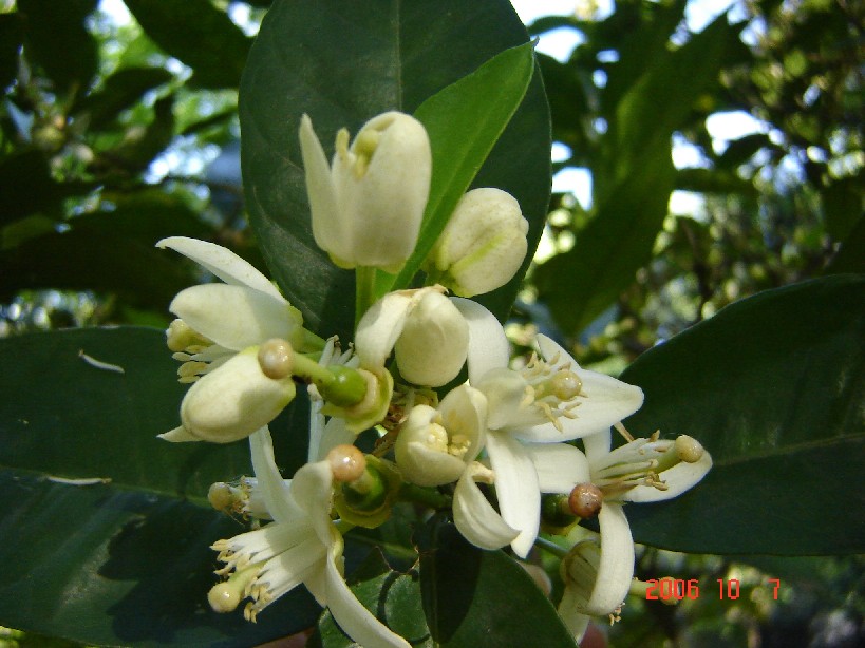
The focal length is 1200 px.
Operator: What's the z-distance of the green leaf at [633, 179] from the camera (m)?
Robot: 0.259 m
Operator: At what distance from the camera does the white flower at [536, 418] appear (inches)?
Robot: 6.3 in
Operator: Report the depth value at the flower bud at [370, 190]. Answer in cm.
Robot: 14.7 cm
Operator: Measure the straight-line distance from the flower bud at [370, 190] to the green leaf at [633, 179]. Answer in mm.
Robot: 124 mm
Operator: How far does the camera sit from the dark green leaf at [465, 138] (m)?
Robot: 0.163 m
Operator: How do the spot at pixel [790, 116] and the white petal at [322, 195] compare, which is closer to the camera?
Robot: the white petal at [322, 195]
